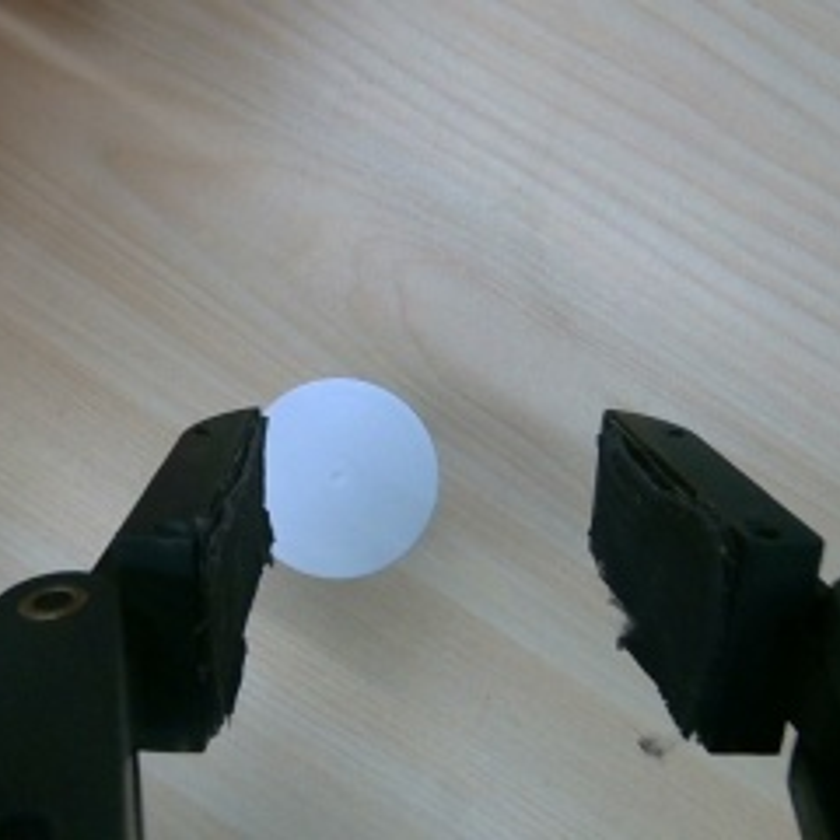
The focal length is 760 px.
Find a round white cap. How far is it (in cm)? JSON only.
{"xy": [348, 477], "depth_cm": 15.0}
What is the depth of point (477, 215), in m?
0.211
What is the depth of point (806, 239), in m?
0.211
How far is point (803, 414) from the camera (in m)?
0.208
